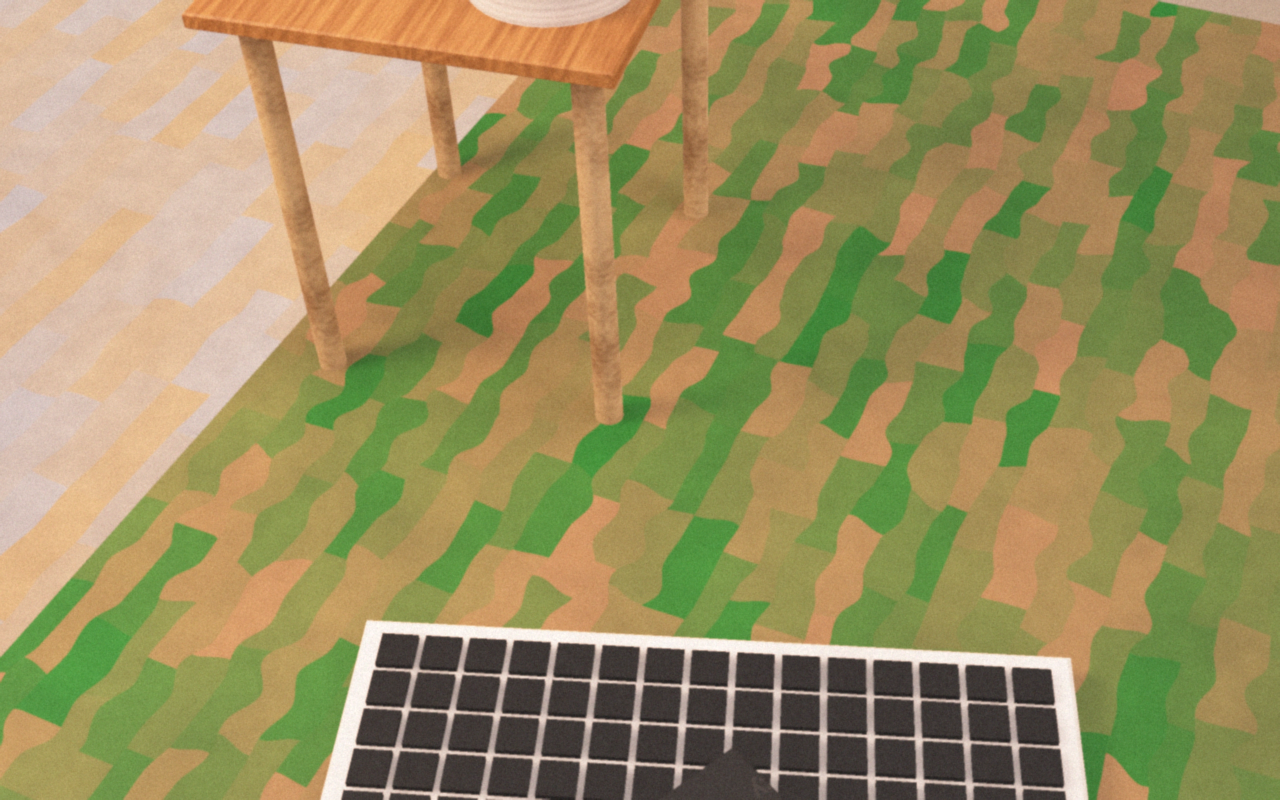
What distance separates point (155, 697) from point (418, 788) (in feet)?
0.441

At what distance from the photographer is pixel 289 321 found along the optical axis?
6.607 feet

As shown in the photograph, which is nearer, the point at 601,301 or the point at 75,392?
the point at 601,301

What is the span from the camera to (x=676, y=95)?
3.188ft

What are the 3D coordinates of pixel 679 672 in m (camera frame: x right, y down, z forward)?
(0.016, 0.114, 0.651)

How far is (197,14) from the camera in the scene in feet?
2.127

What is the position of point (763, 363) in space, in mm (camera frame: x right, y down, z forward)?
(63, -19, 803)

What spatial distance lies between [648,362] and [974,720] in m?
0.264

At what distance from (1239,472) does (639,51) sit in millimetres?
468

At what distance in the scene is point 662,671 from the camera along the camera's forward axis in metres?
0.652

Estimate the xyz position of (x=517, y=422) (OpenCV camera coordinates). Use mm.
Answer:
(-61, 11, 779)

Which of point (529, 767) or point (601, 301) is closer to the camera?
point (529, 767)

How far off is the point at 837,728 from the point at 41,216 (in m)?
1.845

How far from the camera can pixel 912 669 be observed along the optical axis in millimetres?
648

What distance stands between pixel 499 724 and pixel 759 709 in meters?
0.106

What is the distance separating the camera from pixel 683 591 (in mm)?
702

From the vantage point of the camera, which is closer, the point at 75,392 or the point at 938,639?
the point at 938,639

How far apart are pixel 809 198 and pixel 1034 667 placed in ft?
1.118

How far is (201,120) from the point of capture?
7.655ft

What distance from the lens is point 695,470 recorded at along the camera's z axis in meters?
0.753

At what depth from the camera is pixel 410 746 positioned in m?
0.632

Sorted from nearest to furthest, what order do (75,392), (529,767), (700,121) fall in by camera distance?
(529,767)
(700,121)
(75,392)

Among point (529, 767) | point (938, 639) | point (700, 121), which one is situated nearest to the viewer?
point (529, 767)
